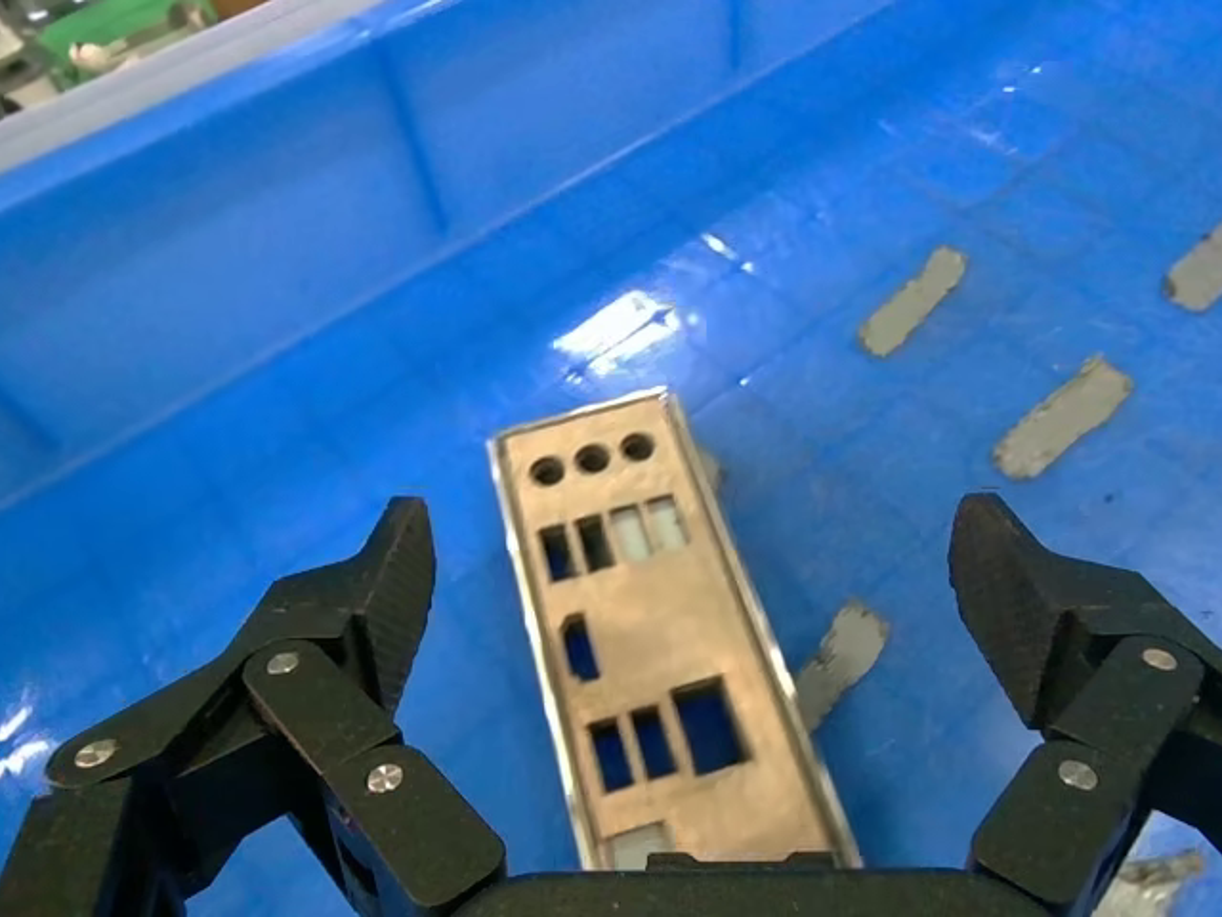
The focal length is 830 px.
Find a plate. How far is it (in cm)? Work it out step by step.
Pixel: (661, 660)
Endpoints: (542, 685), (766, 623)
Span in the image = sqrt((766 - 542)**2 + (685 - 623)**2) = 232 px
Physical span ~ 5.4 cm
Distance from the camera = focal length * physical span / span in the image = 830 * 5.4 / 232 = 19.3 cm
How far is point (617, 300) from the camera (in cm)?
27.2
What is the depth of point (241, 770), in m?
0.099
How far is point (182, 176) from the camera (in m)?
0.205
